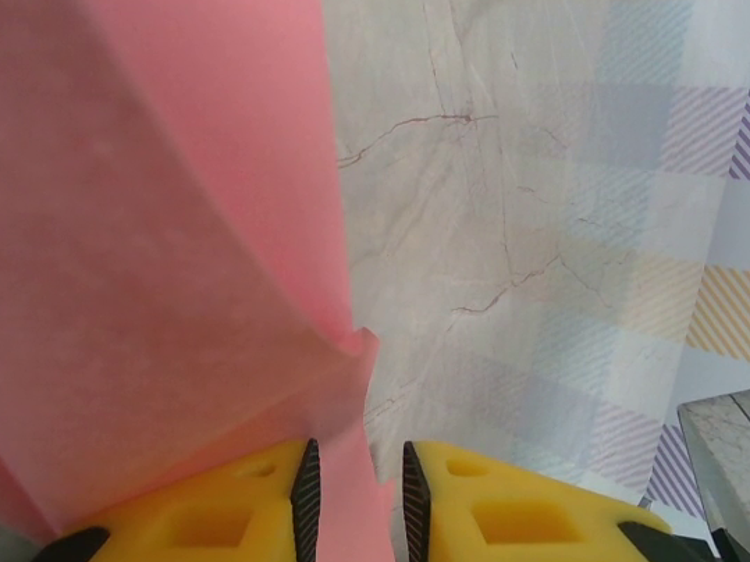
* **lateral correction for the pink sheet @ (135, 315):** Left
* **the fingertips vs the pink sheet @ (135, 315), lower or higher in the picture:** Lower
